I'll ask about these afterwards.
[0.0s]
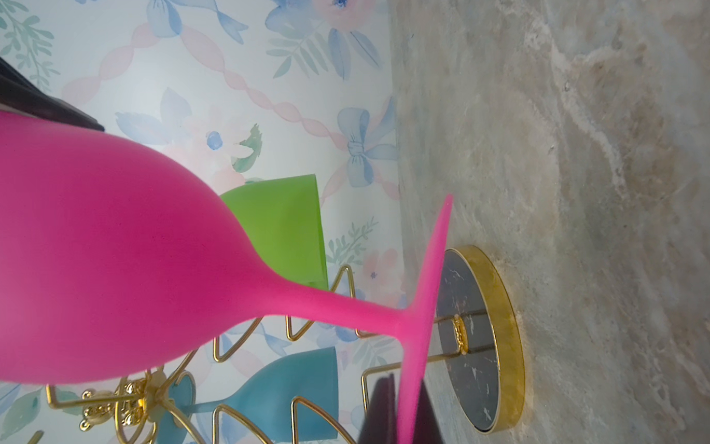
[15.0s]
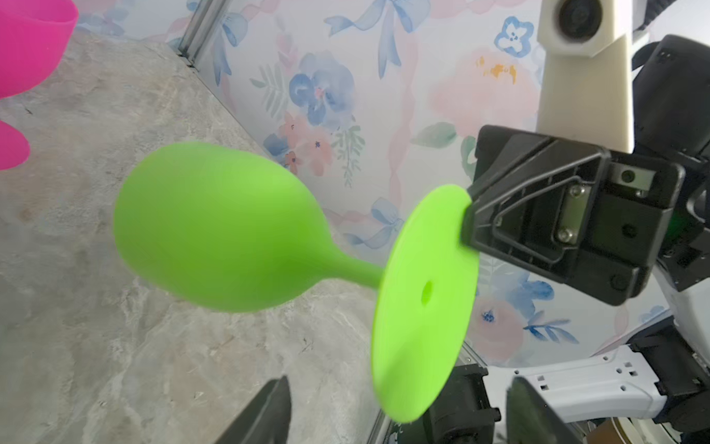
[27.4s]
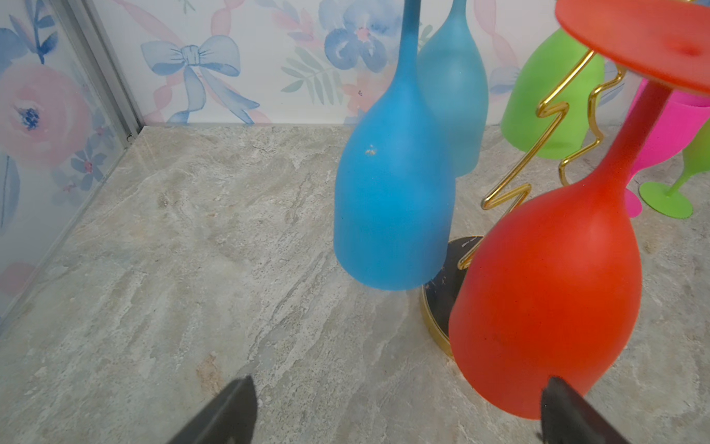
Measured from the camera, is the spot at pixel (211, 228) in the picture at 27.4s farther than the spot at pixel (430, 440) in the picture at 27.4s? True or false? True.
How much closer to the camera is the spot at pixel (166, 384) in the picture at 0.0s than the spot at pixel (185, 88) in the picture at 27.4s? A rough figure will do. 12 inches.
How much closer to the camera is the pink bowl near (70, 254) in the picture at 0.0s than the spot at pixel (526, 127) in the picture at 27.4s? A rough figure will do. 8 inches.
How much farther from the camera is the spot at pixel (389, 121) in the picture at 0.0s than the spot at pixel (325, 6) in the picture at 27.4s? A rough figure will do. 6 inches.
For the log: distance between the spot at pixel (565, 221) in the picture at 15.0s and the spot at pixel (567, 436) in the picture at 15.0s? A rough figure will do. 5 inches.
